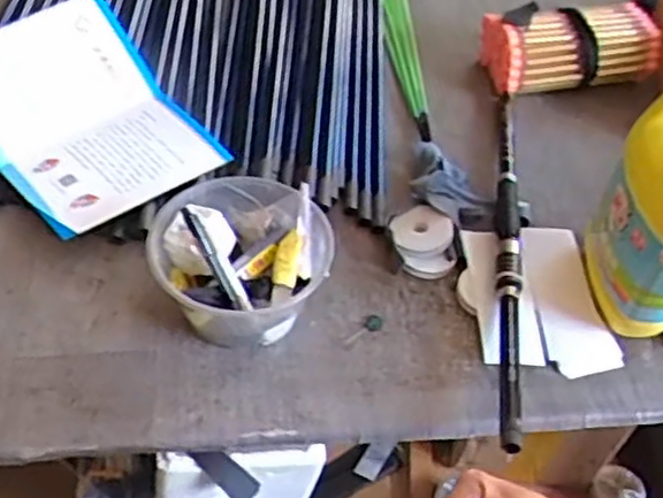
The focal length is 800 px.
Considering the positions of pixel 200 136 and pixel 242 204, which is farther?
pixel 200 136

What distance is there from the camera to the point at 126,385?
2.394 ft

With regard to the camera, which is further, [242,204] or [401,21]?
[401,21]

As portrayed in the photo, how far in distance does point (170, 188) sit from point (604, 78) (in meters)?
0.596

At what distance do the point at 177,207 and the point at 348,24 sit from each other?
924mm

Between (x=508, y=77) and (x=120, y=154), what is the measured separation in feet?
1.656

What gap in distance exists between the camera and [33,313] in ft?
2.555

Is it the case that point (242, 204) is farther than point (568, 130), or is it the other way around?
point (568, 130)

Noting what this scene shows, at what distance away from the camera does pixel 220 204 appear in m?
0.790

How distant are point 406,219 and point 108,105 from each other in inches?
14.67

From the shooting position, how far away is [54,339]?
758mm

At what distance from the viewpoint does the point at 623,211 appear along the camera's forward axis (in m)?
0.755

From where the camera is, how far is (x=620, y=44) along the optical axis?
106.0 cm

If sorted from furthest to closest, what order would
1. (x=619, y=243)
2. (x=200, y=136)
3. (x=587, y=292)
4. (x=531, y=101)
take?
(x=531, y=101)
(x=200, y=136)
(x=587, y=292)
(x=619, y=243)

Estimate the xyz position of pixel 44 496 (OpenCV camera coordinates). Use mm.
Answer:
(-458, 394, 1278)

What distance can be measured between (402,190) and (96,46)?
1.302 feet

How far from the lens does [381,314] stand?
80.6cm

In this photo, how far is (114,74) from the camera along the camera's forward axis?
3.110ft

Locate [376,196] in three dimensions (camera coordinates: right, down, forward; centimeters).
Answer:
(5.2, -6.1, 91.2)

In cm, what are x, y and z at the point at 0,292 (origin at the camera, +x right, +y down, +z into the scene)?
(-32.5, 4.3, 79.0)

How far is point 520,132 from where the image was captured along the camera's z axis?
985 millimetres

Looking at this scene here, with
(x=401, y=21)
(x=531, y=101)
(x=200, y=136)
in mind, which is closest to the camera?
(x=200, y=136)

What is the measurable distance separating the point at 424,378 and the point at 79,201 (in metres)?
0.397
